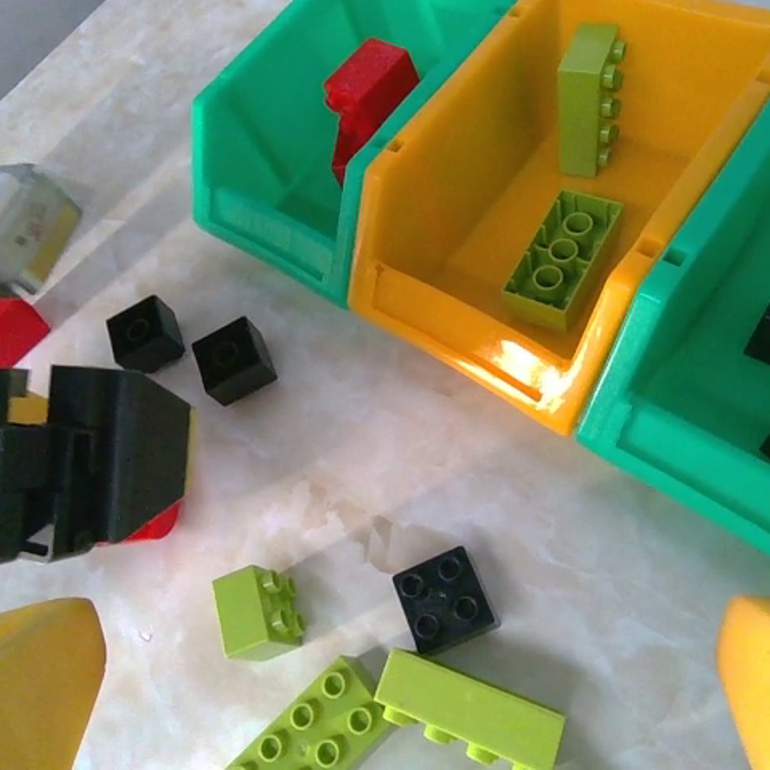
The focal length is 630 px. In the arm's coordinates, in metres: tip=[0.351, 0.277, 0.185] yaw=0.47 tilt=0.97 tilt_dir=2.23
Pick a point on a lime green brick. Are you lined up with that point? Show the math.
Lime green brick: pixel (501, 725)
Where the gripper would land if lowered vertically: (528, 688)
Error right in the picture ≈ -0.006 m
Error up in the picture ≈ -0.012 m
Picture right, in the arm's axes = (cos(yaw), sin(yaw)) = (cos(0.47), sin(0.47)) = (0.892, 0.453)
Picture up, in the arm's axes = (-sin(yaw), cos(yaw)) = (-0.453, 0.892)
Move = error right × picture right + error up × picture up = -0.006 × (0.892, 0.453) + (-0.012) × (-0.453, 0.892) = (0.000, -0.013) m
Goal = tip + move = (0.351, 0.277) + (0.000, -0.013) = (0.351, 0.264) m
Distance to move = √(0.000² + (-0.013)²) = 0.013 m
Lined up (within 0.02 m)? 0.013 < 0.02, so yes
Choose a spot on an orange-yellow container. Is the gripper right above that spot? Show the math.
Orange-yellow container: pixel (466, 183)
Where the gripper would land if lowered vertically: (528, 688)
Error right in the picture ≈ -0.005 m
Error up in the picture ≈ 0.220 m
Picture right, in the arm's axes = (cos(yaw), sin(yaw)) = (cos(0.47), sin(0.47)) = (0.892, 0.453)
Picture up, in the arm's axes = (-sin(yaw), cos(yaw)) = (-0.453, 0.892)
Move = error right × picture right + error up × picture up = -0.005 × (0.892, 0.453) + 0.220 × (-0.453, 0.892) = (-0.104, 0.194) m
Goal = tip + move = (0.351, 0.277) + (-0.104, 0.194) = (0.247, 0.471) m
Distance to move = √((-0.104)² + 0.194²) = 0.220 m
Lined up (within 0.02 m)? 0.220 ≥ 0.02, so no
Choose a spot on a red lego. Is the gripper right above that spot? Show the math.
Red lego: pixel (377, 79)
Where the gripper would land if lowered vertically: (528, 688)
Error right in the picture ≈ -0.042 m
Error up in the picture ≈ 0.281 m
Picture right, in the arm's axes = (cos(yaw), sin(yaw)) = (cos(0.47), sin(0.47)) = (0.892, 0.453)
Picture up, in the arm's axes = (-sin(yaw), cos(yaw)) = (-0.453, 0.892)
Move = error right × picture right + error up × picture up = -0.042 × (0.892, 0.453) + 0.281 × (-0.453, 0.892) = (-0.165, 0.232) m
Goal = tip + move = (0.351, 0.277) + (-0.165, 0.232) = (0.186, 0.509) m
Distance to move = √((-0.165)² + 0.232²) = 0.285 m
Lined up (within 0.02 m)? 0.285 ≥ 0.02, so no
